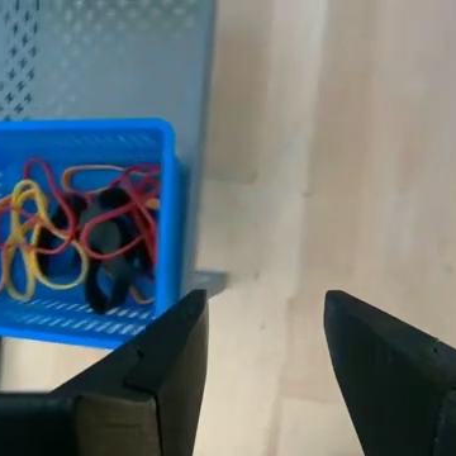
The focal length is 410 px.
Would a 10 inches advance of the TCP along its approach vector fall short of the blue basket at <44, 228>?
No.
How much left-right adjustment before the fingers are lined up with the blue basket at <44, 228>? Answer in inches.
Left 5 inches.
